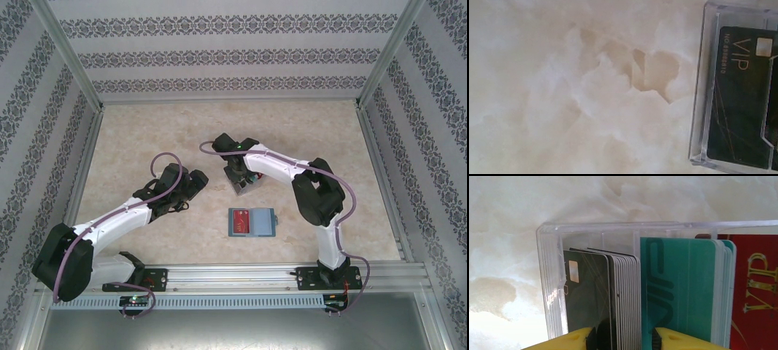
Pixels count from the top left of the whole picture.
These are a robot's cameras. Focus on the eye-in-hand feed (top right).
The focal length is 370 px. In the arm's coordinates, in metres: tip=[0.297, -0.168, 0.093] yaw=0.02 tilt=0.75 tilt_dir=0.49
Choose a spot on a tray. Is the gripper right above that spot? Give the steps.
Tray: pixel (701, 90)
Spot straight below the gripper: (489, 97)
Gap right in the image ≈ 0.140 m
Gap up in the image ≈ -0.021 m
Image right, in the arm's axes = (cos(yaw), sin(yaw)) = (cos(0.02), sin(0.02)) = (1.000, 0.020)
Image up, in the arm's axes = (-sin(yaw), cos(yaw)) = (-0.020, 1.000)
Move = gap right × image right + gap up × image up = 0.140 × (1.000, 0.020) + (-0.021) × (-0.020, 1.000) = (0.140, -0.018) m
Target = tip + move = (0.297, -0.168) + (0.140, -0.018) = (0.437, -0.186) m
Distance to move = √(0.140² + (-0.018)²) = 0.141 m
Lined up (within 0.02 m)? 0.141 ≥ 0.02, so no
